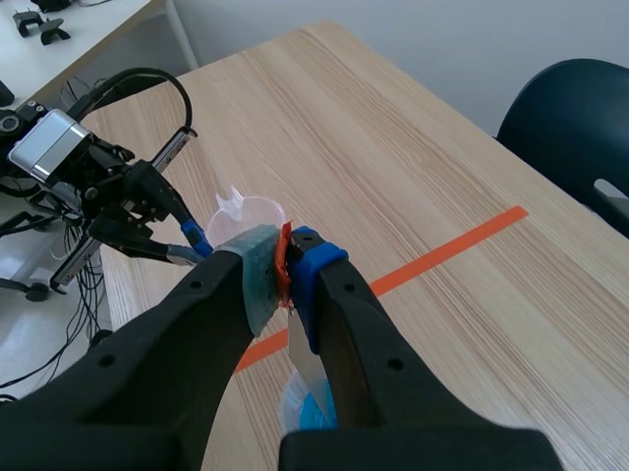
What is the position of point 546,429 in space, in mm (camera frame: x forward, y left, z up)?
(352, -210, -182)

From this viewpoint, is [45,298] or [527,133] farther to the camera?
[45,298]

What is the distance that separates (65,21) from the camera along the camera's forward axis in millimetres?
1091

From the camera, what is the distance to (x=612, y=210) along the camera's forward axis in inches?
21.98

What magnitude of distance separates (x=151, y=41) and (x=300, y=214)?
1091 mm

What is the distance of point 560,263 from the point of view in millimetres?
445

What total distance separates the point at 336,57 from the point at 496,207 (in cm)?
47.1

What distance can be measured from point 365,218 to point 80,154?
1.169ft

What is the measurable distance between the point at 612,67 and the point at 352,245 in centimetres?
43.6

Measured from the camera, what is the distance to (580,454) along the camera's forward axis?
33.8 cm

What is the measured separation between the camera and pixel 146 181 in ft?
0.966

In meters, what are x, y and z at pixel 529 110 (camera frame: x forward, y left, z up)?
(0.611, -0.334, 0.198)

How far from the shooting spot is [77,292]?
1403 mm

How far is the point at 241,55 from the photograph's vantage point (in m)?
0.845

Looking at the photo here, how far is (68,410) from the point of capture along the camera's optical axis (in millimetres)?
53

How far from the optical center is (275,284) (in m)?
0.121

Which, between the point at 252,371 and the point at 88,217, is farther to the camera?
the point at 252,371

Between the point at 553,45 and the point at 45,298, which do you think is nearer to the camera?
the point at 553,45

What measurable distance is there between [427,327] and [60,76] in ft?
3.319

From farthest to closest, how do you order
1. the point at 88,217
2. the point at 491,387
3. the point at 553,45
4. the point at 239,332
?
the point at 553,45 → the point at 491,387 → the point at 88,217 → the point at 239,332

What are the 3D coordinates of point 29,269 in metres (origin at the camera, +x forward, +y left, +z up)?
(1.498, 1.149, -0.142)

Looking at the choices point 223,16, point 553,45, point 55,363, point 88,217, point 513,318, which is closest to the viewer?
point 88,217

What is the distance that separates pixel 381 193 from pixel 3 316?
1.551 meters
